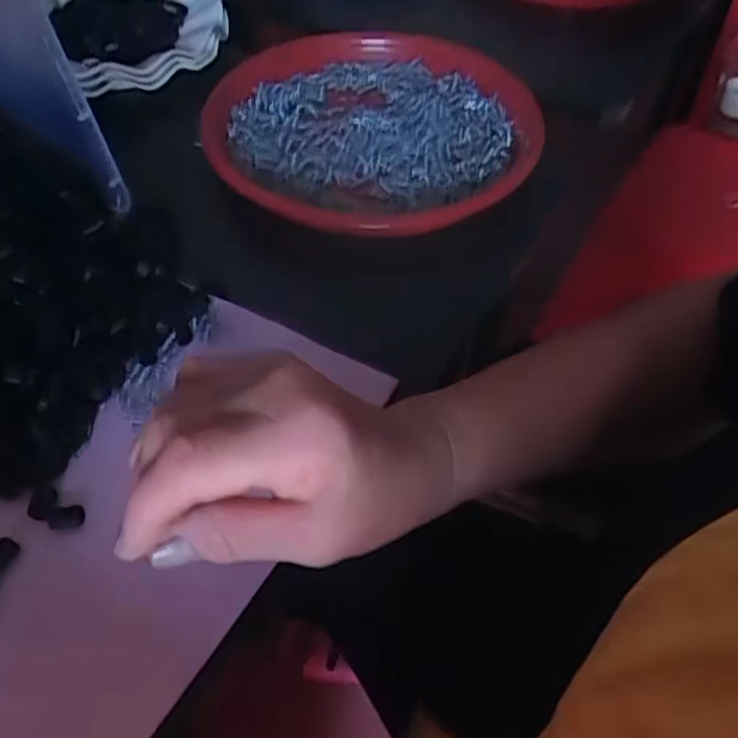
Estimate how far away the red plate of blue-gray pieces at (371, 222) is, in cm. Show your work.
Edge pixels: (199, 134), (545, 134)
Real size ≈ 25.2 cm
Size in pixels = 545 − 199 = 346 px
Focal length ≈ 690 px
Distance from the camera = focal length × real size ÷ size in pixels = 690 × 25.2 ÷ 346 = 50.3 cm
